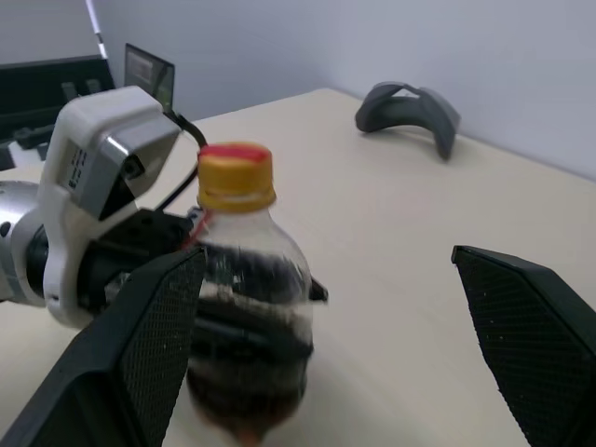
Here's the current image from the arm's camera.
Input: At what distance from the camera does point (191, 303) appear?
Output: About 91 mm.
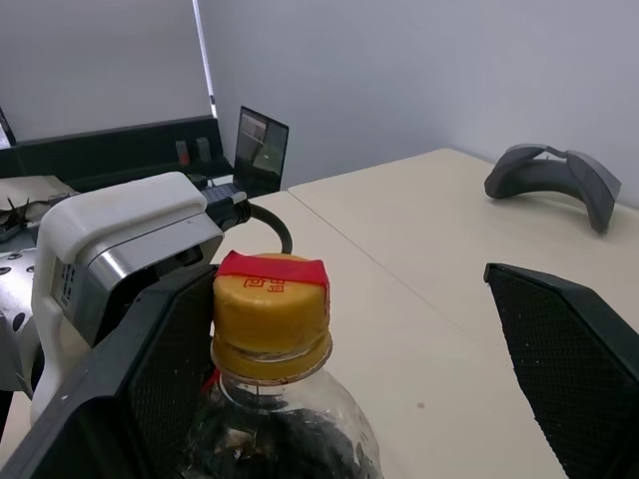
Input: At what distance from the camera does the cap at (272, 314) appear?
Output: About 85 mm.
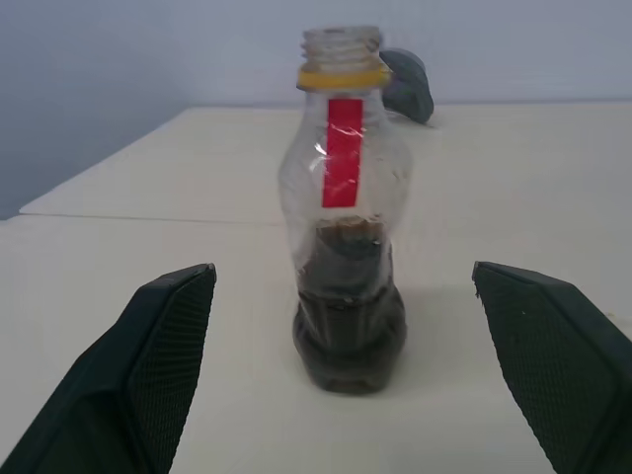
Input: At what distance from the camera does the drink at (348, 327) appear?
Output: About 165 mm.
